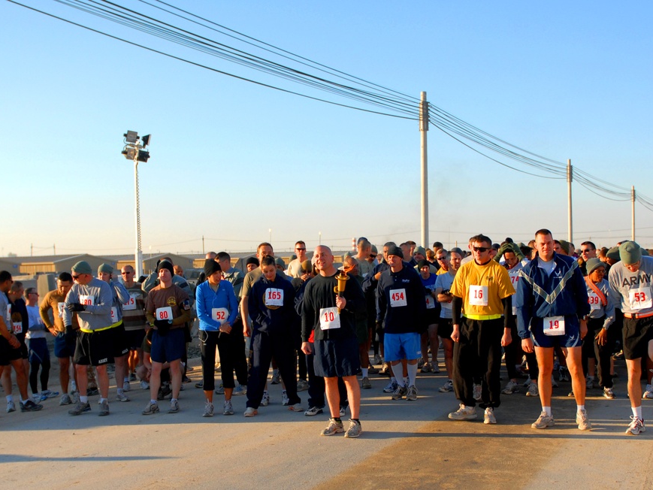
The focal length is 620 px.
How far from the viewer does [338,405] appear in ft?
23.1

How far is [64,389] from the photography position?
391 inches

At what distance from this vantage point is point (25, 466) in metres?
6.33

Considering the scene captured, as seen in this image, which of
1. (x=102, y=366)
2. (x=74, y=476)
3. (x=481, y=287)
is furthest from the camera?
(x=102, y=366)

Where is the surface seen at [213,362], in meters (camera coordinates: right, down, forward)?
(-1.51, 1.57, 8.30)

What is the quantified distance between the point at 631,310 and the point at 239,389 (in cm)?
599

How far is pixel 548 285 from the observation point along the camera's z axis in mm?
6761

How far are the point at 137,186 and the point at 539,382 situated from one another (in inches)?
748

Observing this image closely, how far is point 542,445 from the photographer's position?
619cm

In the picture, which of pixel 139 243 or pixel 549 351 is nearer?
pixel 549 351

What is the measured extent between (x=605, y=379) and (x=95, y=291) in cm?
716

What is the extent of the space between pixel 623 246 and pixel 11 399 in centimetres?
881

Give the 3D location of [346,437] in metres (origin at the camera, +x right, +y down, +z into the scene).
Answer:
(0.22, 2.10, 6.76)

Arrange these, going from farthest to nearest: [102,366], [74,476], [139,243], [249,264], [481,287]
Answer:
[139,243] → [249,264] → [102,366] → [481,287] → [74,476]

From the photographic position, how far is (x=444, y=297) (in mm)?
8115

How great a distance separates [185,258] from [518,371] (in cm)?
5770

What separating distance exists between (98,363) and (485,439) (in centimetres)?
529

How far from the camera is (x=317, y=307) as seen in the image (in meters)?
7.16

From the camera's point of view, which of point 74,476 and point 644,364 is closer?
point 74,476

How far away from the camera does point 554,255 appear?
6.89 m

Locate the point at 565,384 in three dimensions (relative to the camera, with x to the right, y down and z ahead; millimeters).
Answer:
(3592, 2096, 9213)

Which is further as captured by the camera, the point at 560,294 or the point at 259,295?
the point at 259,295

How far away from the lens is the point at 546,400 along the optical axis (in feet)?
22.4
